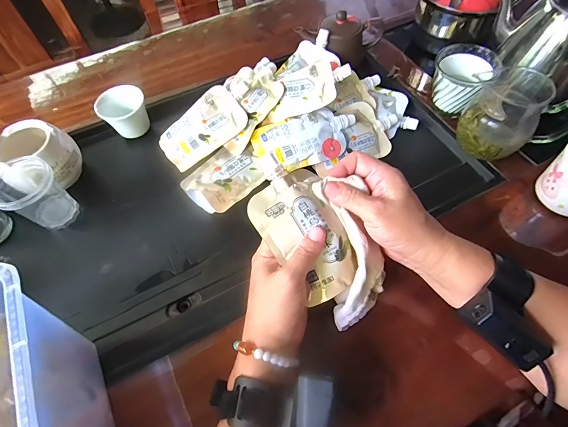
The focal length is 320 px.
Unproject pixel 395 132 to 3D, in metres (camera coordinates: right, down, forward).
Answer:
(0.174, -0.126, 0.494)

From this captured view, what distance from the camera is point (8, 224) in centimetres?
44.8

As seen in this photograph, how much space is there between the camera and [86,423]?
26.3 centimetres

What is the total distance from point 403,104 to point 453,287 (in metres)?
0.33

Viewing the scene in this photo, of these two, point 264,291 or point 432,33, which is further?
point 432,33

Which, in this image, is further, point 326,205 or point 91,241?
point 91,241

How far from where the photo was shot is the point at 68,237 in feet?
1.43

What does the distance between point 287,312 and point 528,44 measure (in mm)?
495

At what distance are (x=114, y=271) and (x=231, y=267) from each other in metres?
0.15

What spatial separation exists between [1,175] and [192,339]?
338 mm

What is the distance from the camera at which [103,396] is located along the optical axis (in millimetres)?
310

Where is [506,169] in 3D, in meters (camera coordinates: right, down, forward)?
(0.309, -0.062, 0.441)

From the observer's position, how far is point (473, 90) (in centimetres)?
42.4

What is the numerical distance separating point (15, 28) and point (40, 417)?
1.32m

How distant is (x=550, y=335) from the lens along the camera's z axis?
0.879ft

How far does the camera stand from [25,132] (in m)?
0.45

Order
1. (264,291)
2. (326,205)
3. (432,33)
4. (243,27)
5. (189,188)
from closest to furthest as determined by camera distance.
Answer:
(264,291)
(326,205)
(189,188)
(432,33)
(243,27)

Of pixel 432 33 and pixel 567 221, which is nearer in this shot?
pixel 567 221

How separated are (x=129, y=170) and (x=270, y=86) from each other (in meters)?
0.25

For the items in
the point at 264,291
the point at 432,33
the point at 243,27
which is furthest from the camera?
the point at 243,27

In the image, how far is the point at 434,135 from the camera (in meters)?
0.50

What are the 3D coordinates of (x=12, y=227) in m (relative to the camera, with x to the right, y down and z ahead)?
(-0.384, 0.020, 0.448)

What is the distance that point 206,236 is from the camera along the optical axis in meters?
0.42
